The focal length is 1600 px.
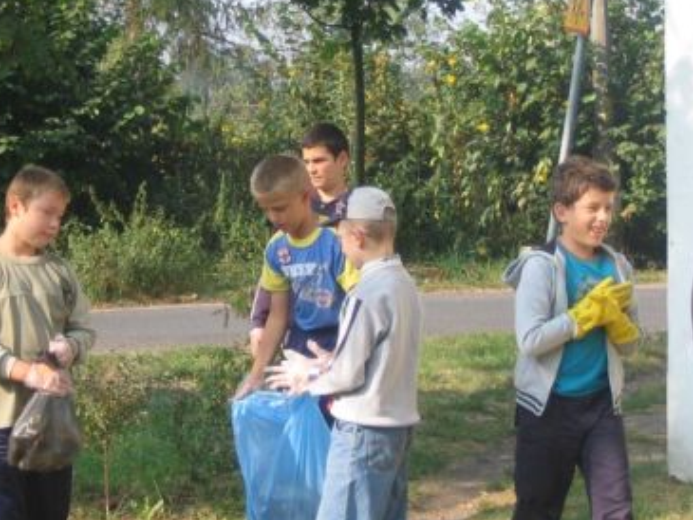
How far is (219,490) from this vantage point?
762 cm

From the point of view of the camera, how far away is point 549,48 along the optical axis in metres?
20.6

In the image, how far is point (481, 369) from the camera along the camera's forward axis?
11.7 metres

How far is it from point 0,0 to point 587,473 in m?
6.40

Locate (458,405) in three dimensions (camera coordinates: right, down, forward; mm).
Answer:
(707, 917, 10101)

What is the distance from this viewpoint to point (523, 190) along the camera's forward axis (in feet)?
68.4

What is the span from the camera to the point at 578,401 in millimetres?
5451

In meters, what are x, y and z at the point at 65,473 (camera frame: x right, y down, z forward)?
(-0.99, 0.75, 5.59)

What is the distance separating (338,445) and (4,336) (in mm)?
1229

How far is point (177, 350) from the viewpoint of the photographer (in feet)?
43.1

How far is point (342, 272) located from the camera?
6021 mm

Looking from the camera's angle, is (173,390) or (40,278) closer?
(40,278)

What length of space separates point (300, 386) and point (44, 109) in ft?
49.6

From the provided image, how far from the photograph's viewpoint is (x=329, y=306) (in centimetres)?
606

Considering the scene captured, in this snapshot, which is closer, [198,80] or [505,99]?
[505,99]

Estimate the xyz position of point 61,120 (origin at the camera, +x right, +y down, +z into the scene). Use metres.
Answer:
(-3.53, -1.73, 19.73)

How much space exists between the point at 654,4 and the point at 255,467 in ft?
55.6

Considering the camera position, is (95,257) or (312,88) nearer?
(95,257)

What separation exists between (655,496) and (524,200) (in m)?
13.6

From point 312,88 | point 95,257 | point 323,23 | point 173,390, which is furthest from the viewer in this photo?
point 312,88

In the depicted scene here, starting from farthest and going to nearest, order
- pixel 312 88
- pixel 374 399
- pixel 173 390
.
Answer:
pixel 312 88 → pixel 173 390 → pixel 374 399

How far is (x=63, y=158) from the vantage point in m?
19.8

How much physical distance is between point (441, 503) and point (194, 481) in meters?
1.19
